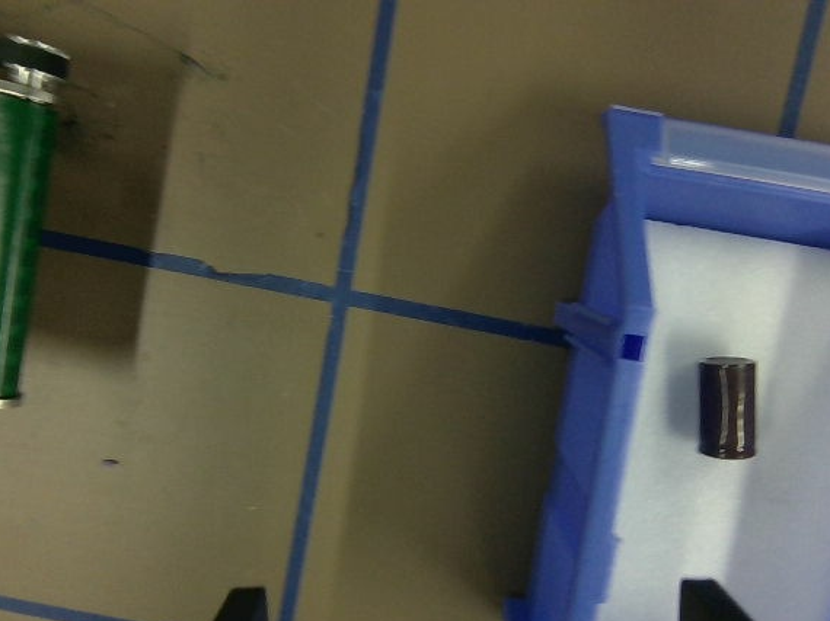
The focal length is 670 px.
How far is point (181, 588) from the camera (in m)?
0.43
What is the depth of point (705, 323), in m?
0.40
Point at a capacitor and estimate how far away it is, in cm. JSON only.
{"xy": [728, 409], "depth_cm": 37.9}
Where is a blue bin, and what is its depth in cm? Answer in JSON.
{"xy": [600, 437], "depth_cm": 29.5}
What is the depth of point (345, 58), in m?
0.38
